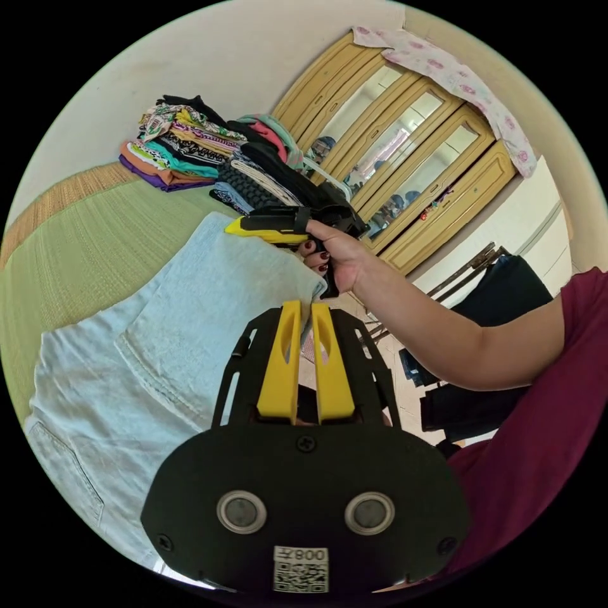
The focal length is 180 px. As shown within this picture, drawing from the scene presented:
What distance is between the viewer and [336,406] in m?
0.064

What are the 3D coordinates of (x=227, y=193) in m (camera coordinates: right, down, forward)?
(-0.360, -0.522, 0.650)

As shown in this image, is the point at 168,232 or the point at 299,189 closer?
the point at 168,232

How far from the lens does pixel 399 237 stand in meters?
1.642

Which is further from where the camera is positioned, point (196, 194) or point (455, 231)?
point (455, 231)

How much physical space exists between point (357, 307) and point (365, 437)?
2.352m

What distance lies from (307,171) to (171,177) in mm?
1380

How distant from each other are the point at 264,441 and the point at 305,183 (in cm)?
84.6

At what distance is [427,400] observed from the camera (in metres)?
0.782

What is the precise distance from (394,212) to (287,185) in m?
1.393

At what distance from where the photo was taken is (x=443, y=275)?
1.628m

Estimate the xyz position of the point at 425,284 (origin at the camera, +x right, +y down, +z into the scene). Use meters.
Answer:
(1.385, -0.295, 1.804)

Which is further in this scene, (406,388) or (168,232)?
(406,388)

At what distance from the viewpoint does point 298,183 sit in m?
0.631

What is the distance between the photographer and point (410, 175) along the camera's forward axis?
3.934ft

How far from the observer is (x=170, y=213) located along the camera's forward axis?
18.93 inches

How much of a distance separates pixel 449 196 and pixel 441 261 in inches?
27.19

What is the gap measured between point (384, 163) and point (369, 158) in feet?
0.477

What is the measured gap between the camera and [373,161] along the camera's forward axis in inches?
49.47

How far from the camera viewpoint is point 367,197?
149.5 centimetres

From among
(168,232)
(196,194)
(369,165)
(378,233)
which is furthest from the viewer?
(378,233)

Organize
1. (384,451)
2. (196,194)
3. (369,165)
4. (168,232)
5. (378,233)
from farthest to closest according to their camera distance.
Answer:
(378,233), (369,165), (196,194), (168,232), (384,451)

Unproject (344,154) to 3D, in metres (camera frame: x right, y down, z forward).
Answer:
(0.348, -1.435, 1.242)
